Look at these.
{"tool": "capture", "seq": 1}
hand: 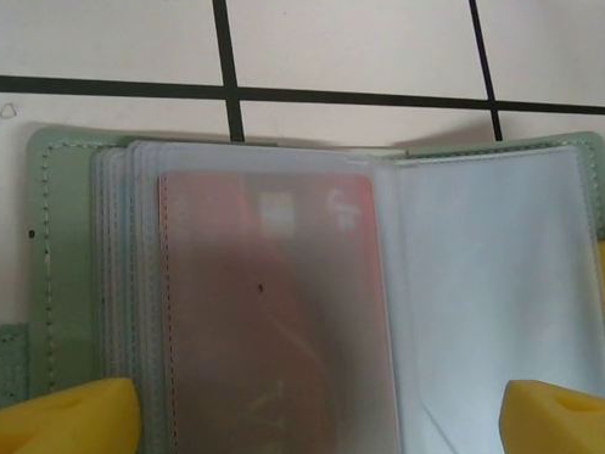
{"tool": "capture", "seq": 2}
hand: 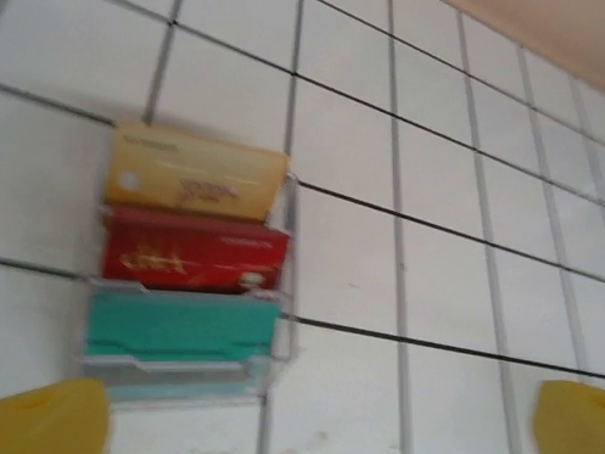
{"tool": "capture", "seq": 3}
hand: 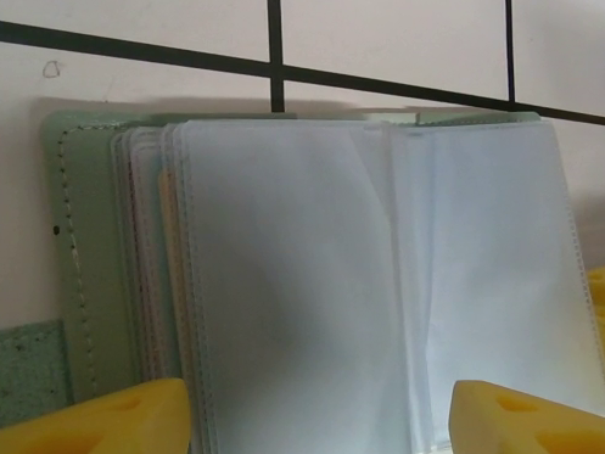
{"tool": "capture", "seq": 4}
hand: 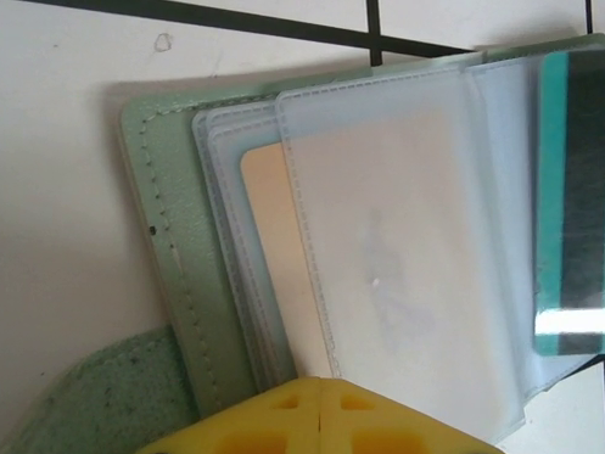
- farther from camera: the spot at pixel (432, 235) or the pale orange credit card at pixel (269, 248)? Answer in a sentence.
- I think the spot at pixel (432, 235).
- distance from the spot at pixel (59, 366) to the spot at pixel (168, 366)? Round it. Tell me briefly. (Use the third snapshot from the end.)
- ~0.06m
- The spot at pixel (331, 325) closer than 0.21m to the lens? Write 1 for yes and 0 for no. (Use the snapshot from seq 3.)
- 1
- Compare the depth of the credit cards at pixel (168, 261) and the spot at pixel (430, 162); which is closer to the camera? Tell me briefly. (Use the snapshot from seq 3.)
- The credit cards at pixel (168, 261).
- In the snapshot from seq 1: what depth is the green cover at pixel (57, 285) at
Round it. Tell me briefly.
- About 0.10m.
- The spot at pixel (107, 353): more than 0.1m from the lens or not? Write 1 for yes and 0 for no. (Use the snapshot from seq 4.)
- 0
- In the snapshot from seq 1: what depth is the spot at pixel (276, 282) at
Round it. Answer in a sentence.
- Its depth is about 0.11m.
